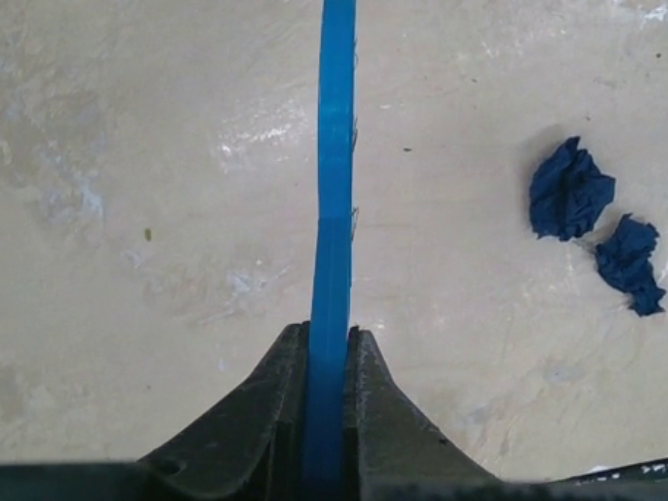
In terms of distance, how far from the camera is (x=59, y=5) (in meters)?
0.376

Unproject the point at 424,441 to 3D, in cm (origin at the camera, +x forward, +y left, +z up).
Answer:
(8.2, -1.2, -2.5)

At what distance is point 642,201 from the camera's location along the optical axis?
0.341m

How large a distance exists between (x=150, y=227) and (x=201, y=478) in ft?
1.138

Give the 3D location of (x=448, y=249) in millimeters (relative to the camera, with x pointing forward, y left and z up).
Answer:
(367, -68, 1)

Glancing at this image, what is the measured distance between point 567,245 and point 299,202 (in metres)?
0.158

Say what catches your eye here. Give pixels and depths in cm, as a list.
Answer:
- blue brush (336, 141): 14.4 cm

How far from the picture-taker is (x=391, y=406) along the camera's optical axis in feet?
0.314

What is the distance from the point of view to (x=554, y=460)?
0.386 m

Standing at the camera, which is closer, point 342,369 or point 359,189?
point 342,369

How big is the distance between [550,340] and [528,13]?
7.34 inches

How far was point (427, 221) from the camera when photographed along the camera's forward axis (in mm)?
366

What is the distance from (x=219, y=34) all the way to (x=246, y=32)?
0.66 inches

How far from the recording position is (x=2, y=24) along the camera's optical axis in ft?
1.263

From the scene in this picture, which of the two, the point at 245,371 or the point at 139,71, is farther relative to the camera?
the point at 245,371

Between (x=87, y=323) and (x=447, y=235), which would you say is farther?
(x=87, y=323)

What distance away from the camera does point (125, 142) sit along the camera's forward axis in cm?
38.8

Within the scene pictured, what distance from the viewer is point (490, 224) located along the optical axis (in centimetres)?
36.0
